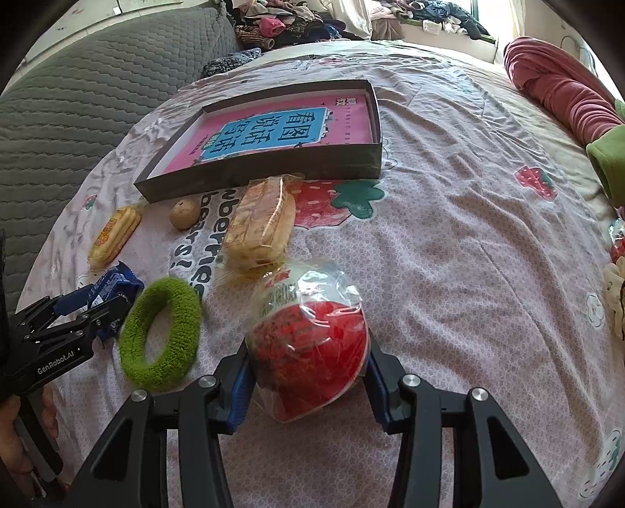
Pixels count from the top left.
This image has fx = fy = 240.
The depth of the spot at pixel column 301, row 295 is 9.0 cm.
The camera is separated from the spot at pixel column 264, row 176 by 21.9 cm.
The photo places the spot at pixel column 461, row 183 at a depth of 17.4 cm.
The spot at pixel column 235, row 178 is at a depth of 22.4 cm.
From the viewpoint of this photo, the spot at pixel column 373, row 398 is 8.0 cm away.
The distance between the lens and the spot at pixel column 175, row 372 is 11.5 cm.
